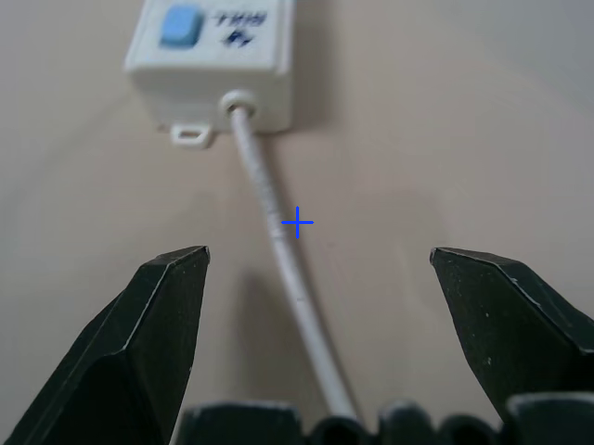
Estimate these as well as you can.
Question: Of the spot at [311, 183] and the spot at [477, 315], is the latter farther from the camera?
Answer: no

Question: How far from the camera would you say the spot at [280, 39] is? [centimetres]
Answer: approx. 14.1 centimetres

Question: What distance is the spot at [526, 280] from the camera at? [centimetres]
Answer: approx. 7.1 centimetres

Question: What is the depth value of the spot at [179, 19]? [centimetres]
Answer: approx. 13.6 centimetres

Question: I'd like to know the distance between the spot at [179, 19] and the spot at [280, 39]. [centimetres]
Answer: approx. 3.9 centimetres

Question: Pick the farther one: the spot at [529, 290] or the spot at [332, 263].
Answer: the spot at [332, 263]

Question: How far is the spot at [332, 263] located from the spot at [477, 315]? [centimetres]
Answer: approx. 6.5 centimetres

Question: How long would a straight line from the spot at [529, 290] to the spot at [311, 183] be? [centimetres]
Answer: approx. 9.8 centimetres

